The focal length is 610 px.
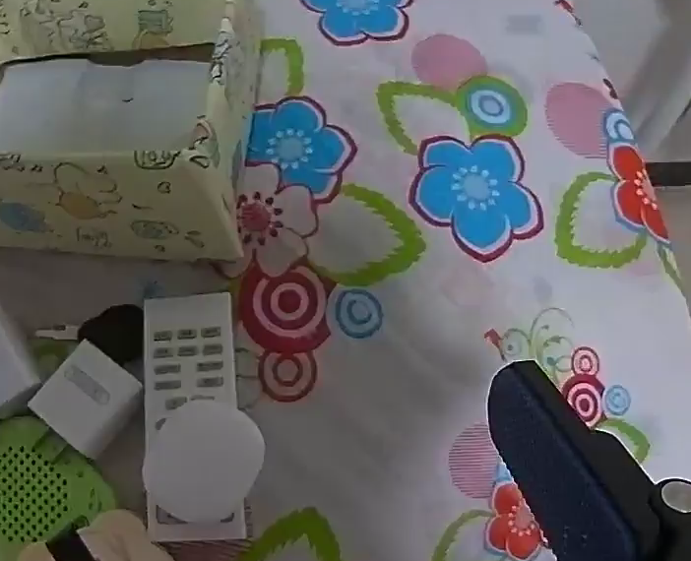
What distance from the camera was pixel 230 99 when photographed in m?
0.272

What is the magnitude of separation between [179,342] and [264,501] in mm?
87

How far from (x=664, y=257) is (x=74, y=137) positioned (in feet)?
1.226

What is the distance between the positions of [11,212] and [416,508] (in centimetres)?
24.5

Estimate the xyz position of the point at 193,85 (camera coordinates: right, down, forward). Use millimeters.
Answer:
(-94, -122, 358)

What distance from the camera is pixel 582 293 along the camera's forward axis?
324 millimetres

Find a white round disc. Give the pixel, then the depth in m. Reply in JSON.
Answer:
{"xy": [201, 455], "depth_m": 0.246}

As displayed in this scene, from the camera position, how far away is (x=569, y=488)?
87 millimetres

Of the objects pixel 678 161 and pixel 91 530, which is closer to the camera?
pixel 91 530

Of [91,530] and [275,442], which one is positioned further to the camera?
[275,442]

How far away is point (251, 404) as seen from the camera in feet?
0.957

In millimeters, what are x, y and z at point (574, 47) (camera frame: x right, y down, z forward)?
(175, -163, 402)

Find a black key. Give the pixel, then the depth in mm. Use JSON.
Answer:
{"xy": [110, 327], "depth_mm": 299}

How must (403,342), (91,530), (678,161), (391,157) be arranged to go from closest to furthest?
(91,530) < (403,342) < (391,157) < (678,161)

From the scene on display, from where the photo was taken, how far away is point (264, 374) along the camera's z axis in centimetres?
29.8

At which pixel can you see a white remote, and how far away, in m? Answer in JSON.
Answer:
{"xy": [190, 342], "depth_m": 0.283}

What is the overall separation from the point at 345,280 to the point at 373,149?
86mm

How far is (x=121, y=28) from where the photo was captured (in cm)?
33.4

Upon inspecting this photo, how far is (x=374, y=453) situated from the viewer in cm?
28.5

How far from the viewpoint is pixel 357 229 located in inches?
13.10
